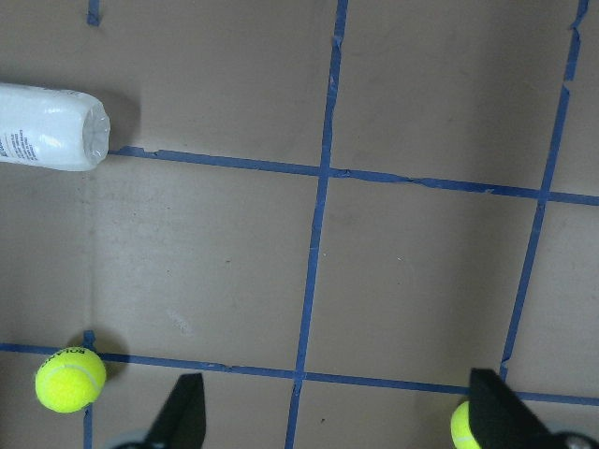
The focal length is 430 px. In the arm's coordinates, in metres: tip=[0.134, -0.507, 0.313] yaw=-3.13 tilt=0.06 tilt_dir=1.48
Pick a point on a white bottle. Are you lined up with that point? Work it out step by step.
White bottle: pixel (47, 125)
Where the gripper would land: (314, 235)
Offset right in the image ~ -0.236 m
Offset up in the image ~ 0.115 m
Image right, in the arm's axes = (cos(yaw), sin(yaw)) = (cos(-3.13), sin(-3.13)) = (-1.000, -0.012)
Image up, in the arm's axes = (-sin(yaw), cos(yaw)) = (0.012, -1.000)
Move = offset right * image right + offset up * image up = -0.236 * (-1.000, -0.012) + 0.115 * (0.012, -1.000) = (0.237, -0.112) m
Target = tip + move = (0.134, -0.507) + (0.237, -0.112) = (0.371, -0.619) m
Length of the move = sqrt(0.237**2 + (-0.112)**2) = 0.262 m
Lined up (within 0.02 m)? 0.262 >= 0.02, so no
